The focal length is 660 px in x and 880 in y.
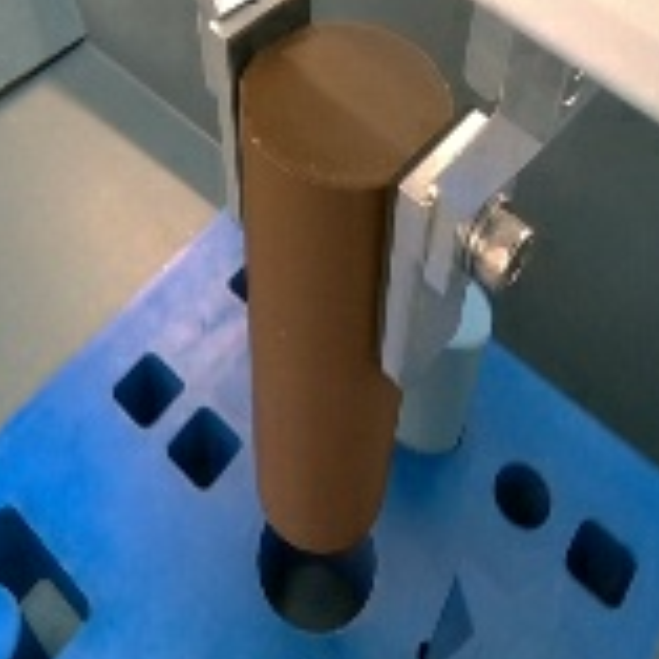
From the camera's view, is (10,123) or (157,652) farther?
(10,123)

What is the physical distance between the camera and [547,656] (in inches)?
6.77

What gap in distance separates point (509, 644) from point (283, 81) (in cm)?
12.3

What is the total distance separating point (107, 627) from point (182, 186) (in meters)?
0.234

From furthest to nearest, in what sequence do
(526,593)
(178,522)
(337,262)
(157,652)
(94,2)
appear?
(94,2) → (178,522) → (157,652) → (526,593) → (337,262)

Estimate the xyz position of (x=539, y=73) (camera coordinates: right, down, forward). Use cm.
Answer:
(3.0, -2.8, 9.8)

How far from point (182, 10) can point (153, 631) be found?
29.8cm

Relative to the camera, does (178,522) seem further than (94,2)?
No

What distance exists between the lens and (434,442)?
0.256 meters

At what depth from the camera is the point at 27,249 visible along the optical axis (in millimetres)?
370

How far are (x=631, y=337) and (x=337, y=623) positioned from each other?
166 millimetres

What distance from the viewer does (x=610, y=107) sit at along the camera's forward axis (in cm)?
28.3

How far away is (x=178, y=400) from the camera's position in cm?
26.5

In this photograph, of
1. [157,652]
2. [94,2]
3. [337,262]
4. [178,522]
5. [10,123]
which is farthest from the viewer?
[94,2]

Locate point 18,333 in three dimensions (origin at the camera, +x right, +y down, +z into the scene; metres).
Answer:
(-0.164, 0.002, 0.340)

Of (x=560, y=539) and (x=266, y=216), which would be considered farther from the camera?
(x=560, y=539)

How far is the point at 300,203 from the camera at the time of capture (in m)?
0.117

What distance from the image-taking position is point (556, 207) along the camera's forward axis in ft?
1.015

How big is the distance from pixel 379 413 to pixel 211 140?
0.992ft

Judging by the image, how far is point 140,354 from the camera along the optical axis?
10.86 inches

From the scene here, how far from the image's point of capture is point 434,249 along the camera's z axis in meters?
0.113

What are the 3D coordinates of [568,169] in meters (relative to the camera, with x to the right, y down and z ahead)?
(0.107, -0.053, 0.301)

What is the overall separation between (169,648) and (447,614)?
0.094m
